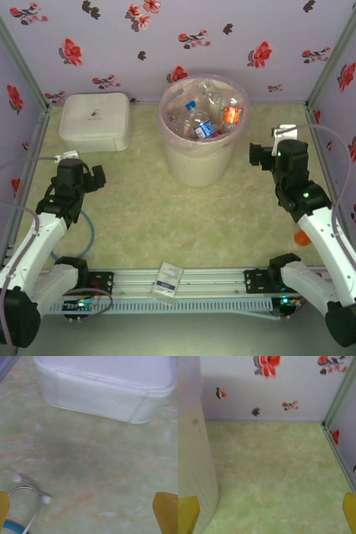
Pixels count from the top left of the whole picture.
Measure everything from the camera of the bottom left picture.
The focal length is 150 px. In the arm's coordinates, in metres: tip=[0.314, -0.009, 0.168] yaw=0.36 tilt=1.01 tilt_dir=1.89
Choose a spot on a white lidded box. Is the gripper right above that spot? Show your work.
White lidded box: at (108, 390)
Spot straight below the gripper: (73, 510)
Offset right in the picture ~ 0.050 m
Offset up in the picture ~ 0.179 m
Picture right, in the arm's axes = (cos(yaw), sin(yaw)) = (cos(0.36), sin(0.36)) = (0.936, 0.352)
Picture up, in the arm's axes = (-sin(yaw), cos(yaw)) = (-0.352, 0.936)
Move = offset right * picture right + offset up * picture up = 0.050 * (0.936, 0.352) + 0.179 * (-0.352, 0.936) = (-0.016, 0.185) m
New position = tip + move = (0.314, -0.009) + (-0.016, 0.185) = (0.298, 0.176) m
Distance to move = sqrt((-0.016)**2 + 0.185**2) = 0.186 m
Lined up (within 0.02 m)? 0.186 >= 0.02, so no
